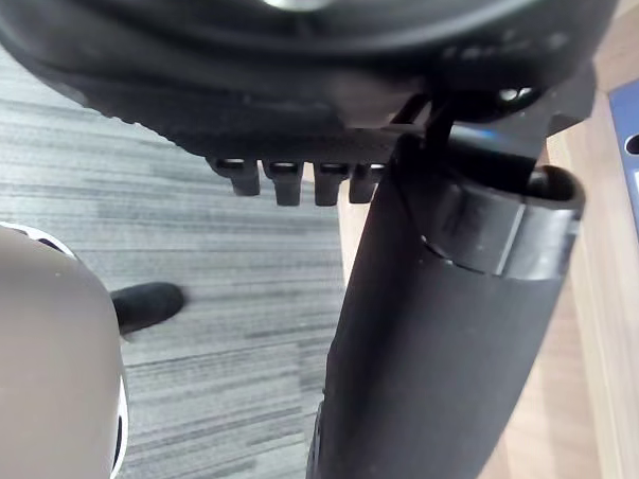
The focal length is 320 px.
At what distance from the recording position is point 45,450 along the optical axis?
0.445ft

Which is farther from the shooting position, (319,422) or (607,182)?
(607,182)

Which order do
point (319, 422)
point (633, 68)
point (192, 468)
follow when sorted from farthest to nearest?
point (192, 468) → point (633, 68) → point (319, 422)

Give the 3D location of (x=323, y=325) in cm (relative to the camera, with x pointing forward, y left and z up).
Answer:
(66.0, -0.8, -18.2)

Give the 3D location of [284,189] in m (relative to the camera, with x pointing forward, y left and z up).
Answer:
(0.152, 0.017, 0.024)

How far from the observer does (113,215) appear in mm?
545

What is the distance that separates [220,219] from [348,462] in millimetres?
593

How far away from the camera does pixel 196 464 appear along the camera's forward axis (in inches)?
20.58

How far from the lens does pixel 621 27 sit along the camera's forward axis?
0.28 metres

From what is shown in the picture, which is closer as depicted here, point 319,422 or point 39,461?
point 319,422

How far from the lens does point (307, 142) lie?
0.250 feet

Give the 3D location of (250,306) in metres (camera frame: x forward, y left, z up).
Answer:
(0.605, 0.131, -0.128)

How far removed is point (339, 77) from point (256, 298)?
0.60m

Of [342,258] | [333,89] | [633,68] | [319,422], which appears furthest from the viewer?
[342,258]

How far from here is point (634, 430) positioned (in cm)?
27.5

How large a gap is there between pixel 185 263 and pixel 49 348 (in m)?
0.44

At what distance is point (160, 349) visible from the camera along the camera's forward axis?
534 millimetres

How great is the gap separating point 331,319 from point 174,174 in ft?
1.36

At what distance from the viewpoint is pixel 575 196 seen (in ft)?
0.14

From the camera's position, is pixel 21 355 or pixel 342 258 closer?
pixel 21 355

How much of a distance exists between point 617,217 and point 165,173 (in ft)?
2.16

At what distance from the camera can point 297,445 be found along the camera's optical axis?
23.27 inches

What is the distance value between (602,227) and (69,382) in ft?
1.46
